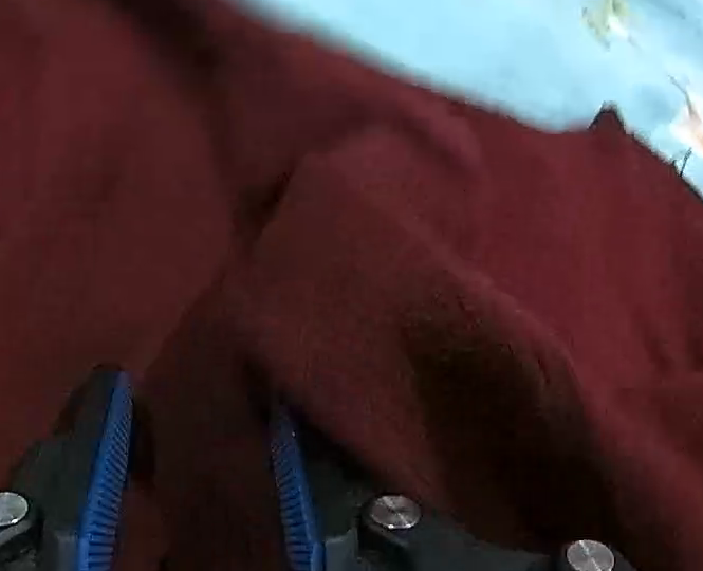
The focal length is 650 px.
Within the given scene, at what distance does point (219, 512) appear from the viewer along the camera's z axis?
0.122 metres

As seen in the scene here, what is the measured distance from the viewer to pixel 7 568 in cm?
6.6

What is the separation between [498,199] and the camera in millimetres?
226

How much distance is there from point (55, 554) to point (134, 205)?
0.298 ft

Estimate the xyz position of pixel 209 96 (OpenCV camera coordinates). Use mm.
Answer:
(-37, -50, 166)

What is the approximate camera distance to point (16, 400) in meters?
0.110

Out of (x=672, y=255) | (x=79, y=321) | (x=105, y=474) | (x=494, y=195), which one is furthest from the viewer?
(x=672, y=255)

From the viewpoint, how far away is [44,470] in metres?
0.083

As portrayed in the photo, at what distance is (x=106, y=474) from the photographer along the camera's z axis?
3.46 inches

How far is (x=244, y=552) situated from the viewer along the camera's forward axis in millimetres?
121

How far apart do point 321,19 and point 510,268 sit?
0.370 ft

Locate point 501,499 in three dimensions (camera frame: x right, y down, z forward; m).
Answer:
(0.035, 0.048, 0.139)

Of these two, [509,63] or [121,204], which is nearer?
[121,204]

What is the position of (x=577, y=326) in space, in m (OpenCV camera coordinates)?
(0.081, 0.016, 0.224)

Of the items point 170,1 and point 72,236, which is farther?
point 170,1

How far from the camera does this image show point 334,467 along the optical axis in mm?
96

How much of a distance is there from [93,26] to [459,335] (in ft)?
0.401

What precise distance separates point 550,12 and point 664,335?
0.198 metres

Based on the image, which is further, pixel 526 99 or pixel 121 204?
pixel 526 99

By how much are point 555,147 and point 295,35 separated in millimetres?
140

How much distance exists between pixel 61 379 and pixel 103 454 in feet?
0.116

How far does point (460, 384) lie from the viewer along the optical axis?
12.9 centimetres

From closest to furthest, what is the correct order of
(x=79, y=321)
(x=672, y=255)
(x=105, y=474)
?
1. (x=105, y=474)
2. (x=79, y=321)
3. (x=672, y=255)
